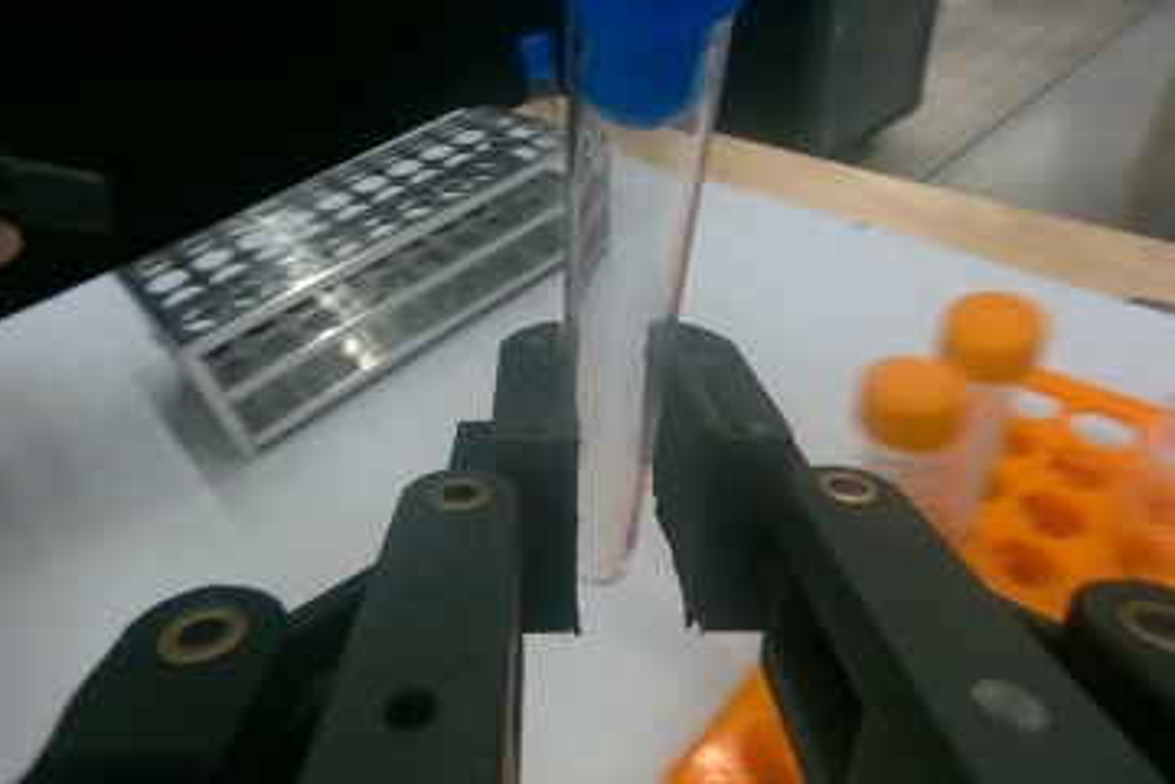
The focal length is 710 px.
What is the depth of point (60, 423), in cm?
39.2
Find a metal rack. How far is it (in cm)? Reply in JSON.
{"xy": [288, 302], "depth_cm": 32.5}
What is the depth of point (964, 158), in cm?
181.3
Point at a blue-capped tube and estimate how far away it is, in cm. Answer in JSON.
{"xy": [644, 44], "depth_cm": 5.5}
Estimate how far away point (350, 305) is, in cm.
35.6
